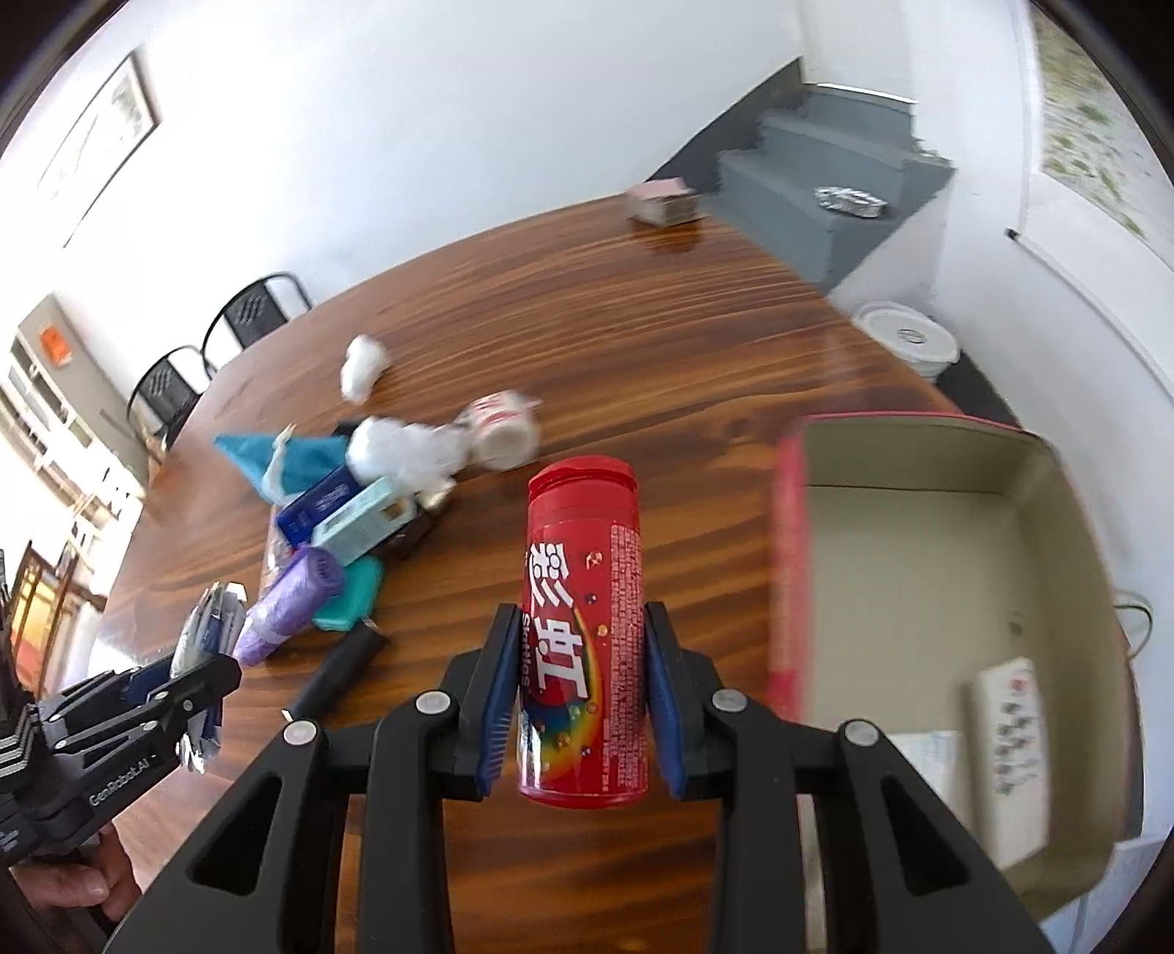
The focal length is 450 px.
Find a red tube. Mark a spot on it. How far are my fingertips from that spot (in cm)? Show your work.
Where the fingertips would meet: at (582, 626), depth ≈ 12.9 cm
Red tube: at (580, 737), depth ≈ 8.9 cm
Ahead = object depth - fingertip depth = 8.9 - 12.9 = -4.0 cm
Right of the fingertips ≈ -0.1 cm
Down from the fingertips ≈ 1.5 cm
Straight-line distance = sqrt(ahead^2 + right^2 + down^2) = sqrt((-4.0)^2 + (-0.1)^2 + 1.5^2) = 4.3 cm
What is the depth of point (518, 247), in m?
0.57
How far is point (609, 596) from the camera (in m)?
0.10
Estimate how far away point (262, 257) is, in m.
1.52
